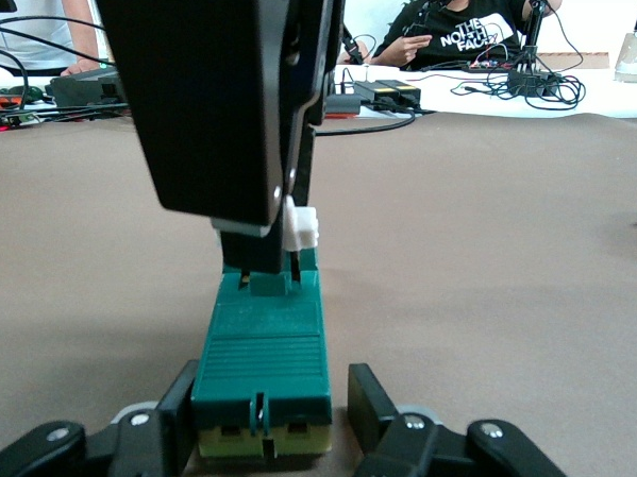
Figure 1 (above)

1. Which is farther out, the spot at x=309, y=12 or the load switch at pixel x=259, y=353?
Between the spot at x=309, y=12 and the load switch at pixel x=259, y=353, the object deeper in the scene is the load switch at pixel x=259, y=353.
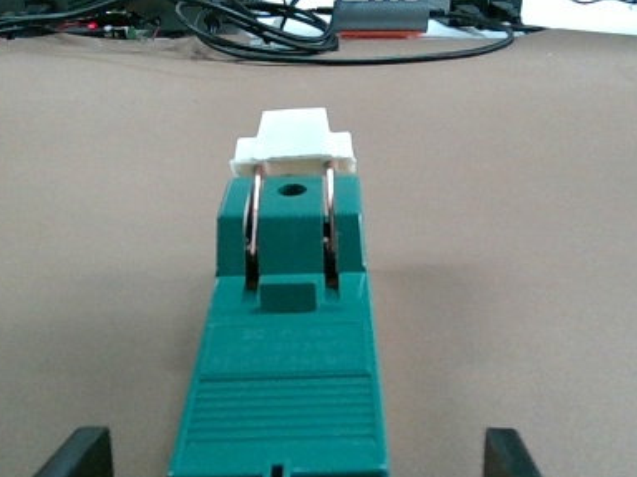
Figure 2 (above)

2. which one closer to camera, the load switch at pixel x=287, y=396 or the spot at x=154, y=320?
In this photo, of the load switch at pixel x=287, y=396 and the spot at x=154, y=320, the one closer to the camera is the load switch at pixel x=287, y=396.
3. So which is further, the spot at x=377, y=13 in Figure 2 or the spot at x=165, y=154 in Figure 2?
Of the spot at x=377, y=13 in Figure 2 and the spot at x=165, y=154 in Figure 2, the more distant from the viewpoint is the spot at x=377, y=13 in Figure 2.
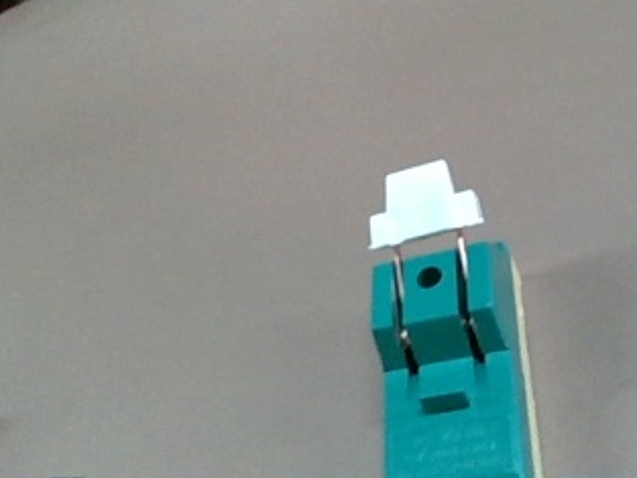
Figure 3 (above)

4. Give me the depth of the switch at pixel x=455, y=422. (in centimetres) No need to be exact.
The range from the camera to the switch at pixel x=455, y=422 is 24 centimeters.
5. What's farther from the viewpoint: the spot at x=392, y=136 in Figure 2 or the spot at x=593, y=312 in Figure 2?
For the spot at x=392, y=136 in Figure 2 versus the spot at x=593, y=312 in Figure 2, the deeper object is the spot at x=392, y=136 in Figure 2.
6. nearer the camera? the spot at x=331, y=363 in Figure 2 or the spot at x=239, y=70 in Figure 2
Checking the spot at x=331, y=363 in Figure 2 against the spot at x=239, y=70 in Figure 2, the one with less depth is the spot at x=331, y=363 in Figure 2.
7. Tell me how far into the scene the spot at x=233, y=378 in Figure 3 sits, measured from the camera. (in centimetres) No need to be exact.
The camera depth at the spot at x=233, y=378 in Figure 3 is 33 centimeters.
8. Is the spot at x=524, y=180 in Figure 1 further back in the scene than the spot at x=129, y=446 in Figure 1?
yes
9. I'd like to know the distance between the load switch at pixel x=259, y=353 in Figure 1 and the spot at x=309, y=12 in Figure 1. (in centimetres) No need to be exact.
The spot at x=309, y=12 in Figure 1 lies at a distance from the load switch at pixel x=259, y=353 in Figure 1 of about 10 centimeters.
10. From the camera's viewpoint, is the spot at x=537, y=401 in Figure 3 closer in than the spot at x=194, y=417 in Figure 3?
yes
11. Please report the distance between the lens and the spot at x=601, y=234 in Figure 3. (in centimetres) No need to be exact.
From where the picture was taken, the spot at x=601, y=234 in Figure 3 is about 30 centimeters away.
